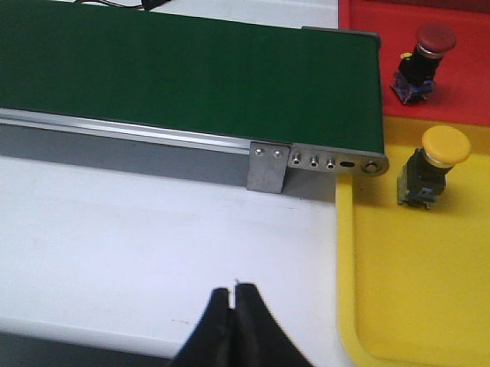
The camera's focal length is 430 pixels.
From the gripper's fingertips, is the yellow cap at column 446, row 145 farther than 40 centimeters away in a straight line? -> No
Answer down or up: on screen, which way is the yellow tray at column 425, row 277 from the yellow cap at column 446, row 145? -> down
Would the gripper have to move left to line up with the yellow tray at column 425, row 277? -> No
